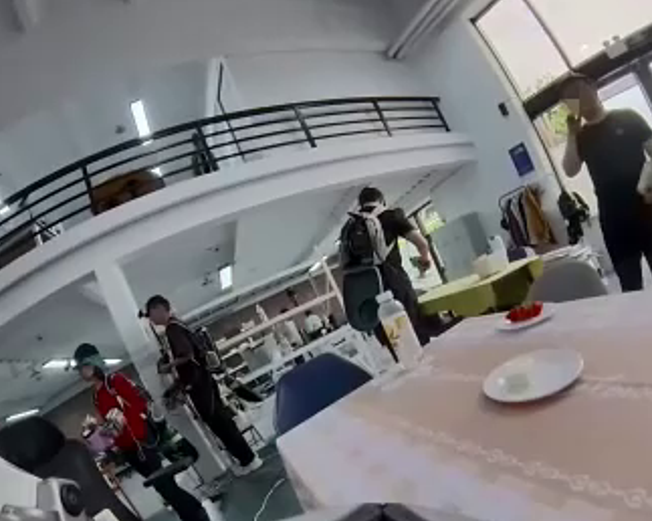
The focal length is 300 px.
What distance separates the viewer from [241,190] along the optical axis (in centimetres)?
336.4

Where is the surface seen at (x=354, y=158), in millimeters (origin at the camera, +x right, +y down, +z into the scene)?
(326, -1279, 3908)

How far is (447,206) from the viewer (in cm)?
541.2

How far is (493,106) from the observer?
4129 mm

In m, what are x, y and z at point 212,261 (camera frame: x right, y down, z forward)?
(-1.645, -0.027, 4.531)

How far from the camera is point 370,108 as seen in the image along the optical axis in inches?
180.29

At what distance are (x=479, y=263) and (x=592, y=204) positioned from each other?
2975 mm

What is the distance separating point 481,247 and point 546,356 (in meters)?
4.91

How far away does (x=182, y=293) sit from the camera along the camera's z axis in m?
4.49

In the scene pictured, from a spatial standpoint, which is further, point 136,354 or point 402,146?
point 402,146

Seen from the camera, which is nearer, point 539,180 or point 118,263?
point 118,263

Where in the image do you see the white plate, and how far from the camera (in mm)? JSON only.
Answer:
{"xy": [533, 372], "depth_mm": 363}

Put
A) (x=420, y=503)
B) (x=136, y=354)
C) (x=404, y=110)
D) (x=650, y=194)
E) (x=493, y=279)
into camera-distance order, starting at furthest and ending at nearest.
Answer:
(x=404, y=110) → (x=136, y=354) → (x=493, y=279) → (x=650, y=194) → (x=420, y=503)

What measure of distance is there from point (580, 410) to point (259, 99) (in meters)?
4.71

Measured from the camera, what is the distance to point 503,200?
424.7 cm

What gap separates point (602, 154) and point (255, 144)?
3548 mm

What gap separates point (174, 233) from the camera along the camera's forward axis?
3044mm

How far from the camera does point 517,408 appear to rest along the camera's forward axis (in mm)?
297
